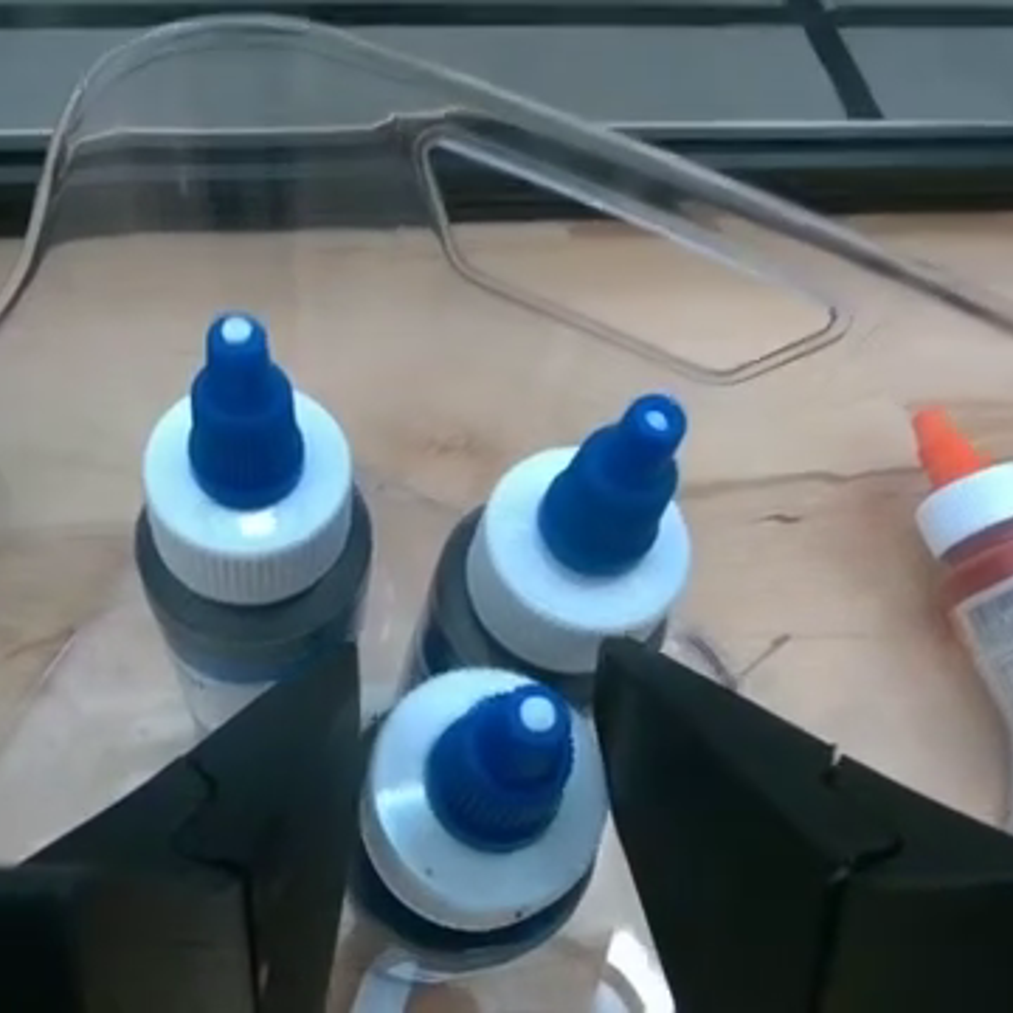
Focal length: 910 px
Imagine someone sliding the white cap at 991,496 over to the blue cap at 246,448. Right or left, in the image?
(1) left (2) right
1
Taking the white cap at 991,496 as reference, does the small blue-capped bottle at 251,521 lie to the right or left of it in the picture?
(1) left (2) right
1
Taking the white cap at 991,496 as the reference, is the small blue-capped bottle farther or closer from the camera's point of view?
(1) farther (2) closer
2
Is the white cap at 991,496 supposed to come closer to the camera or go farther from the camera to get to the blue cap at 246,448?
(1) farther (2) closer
2
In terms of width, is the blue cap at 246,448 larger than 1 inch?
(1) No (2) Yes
1
